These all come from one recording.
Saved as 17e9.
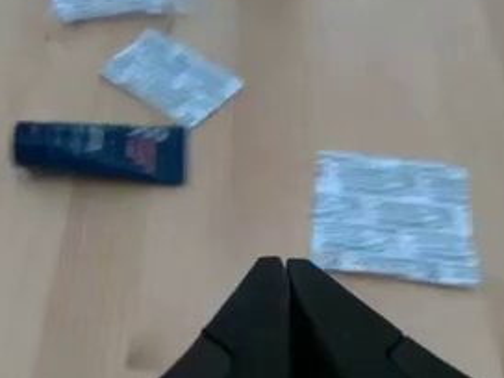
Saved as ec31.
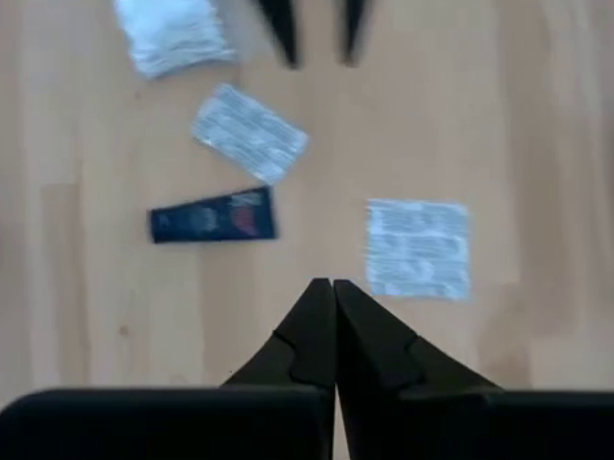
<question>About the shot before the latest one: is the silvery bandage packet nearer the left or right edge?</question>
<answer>right</answer>
